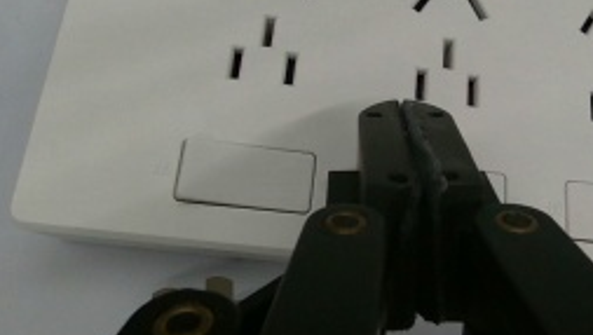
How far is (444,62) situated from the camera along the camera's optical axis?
12.2cm

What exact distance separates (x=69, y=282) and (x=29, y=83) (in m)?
0.06

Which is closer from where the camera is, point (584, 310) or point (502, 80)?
point (584, 310)

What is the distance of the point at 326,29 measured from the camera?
0.12m

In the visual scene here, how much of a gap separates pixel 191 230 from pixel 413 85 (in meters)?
0.06

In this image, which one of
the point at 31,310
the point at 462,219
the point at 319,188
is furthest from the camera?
the point at 31,310

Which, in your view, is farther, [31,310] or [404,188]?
[31,310]

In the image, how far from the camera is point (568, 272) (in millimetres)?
61

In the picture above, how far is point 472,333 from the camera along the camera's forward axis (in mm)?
76

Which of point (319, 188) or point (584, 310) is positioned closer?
point (584, 310)

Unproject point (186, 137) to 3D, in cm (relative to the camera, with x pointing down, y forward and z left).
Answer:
(-0.7, 11.8, 2.4)

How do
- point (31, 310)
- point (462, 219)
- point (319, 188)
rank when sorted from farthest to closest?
point (31, 310)
point (319, 188)
point (462, 219)

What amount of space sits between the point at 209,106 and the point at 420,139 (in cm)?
5.3

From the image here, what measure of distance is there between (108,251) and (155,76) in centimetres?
4.8

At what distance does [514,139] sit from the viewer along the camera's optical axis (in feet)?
0.38

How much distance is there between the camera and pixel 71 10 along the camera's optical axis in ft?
0.41

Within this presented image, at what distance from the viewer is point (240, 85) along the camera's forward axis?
0.396 ft

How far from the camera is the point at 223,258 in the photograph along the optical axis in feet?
0.44

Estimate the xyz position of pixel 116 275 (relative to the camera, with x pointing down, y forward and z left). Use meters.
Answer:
(0.027, 0.137, 0.045)

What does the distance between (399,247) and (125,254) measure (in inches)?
3.27

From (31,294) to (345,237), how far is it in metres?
0.10

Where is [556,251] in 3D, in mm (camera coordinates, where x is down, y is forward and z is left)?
(11, 65, -35)

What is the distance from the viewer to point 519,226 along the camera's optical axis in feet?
0.23
